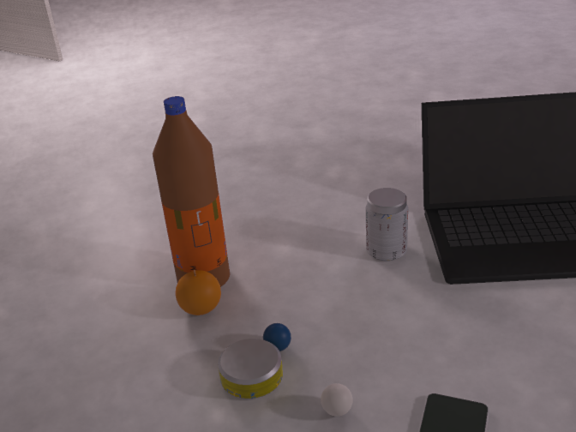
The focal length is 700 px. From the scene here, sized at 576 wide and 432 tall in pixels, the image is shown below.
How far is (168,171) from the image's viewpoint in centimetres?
99.0

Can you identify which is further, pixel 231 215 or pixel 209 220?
pixel 231 215

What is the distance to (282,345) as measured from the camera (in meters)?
0.96

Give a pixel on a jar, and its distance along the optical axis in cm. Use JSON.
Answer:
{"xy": [387, 224], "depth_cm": 109.8}

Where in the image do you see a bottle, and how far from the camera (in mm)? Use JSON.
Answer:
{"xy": [189, 195], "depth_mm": 1008}

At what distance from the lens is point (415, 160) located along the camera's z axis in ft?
4.67

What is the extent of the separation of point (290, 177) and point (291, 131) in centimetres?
21.3

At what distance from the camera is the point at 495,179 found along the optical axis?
123.1 cm

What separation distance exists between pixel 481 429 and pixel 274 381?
0.856 ft

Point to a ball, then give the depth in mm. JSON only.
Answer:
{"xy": [278, 335], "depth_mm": 958}

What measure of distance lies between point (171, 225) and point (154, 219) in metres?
0.27

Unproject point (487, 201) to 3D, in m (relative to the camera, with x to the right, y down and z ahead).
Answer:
(0.351, -0.025, 1.240)

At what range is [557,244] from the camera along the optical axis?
44.47 inches

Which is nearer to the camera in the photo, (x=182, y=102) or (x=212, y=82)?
(x=182, y=102)

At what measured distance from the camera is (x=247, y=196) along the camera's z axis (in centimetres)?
134.9

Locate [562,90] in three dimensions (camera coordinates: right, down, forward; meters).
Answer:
(0.648, -0.297, 1.663)

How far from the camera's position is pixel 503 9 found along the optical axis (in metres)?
2.21

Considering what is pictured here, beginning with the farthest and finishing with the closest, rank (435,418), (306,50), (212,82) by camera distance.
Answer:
(306,50)
(212,82)
(435,418)

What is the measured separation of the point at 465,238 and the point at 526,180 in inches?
6.88

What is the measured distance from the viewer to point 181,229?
3.417ft
